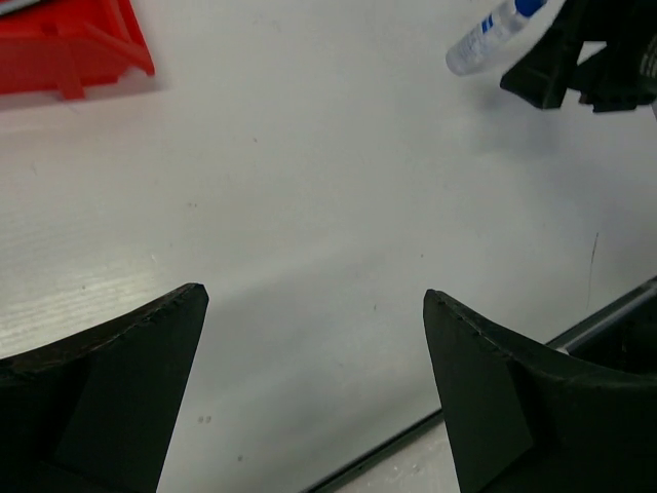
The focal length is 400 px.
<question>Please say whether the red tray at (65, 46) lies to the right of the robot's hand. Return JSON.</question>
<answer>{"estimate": false}</answer>
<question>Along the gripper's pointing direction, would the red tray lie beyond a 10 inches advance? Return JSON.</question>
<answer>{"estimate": false}</answer>
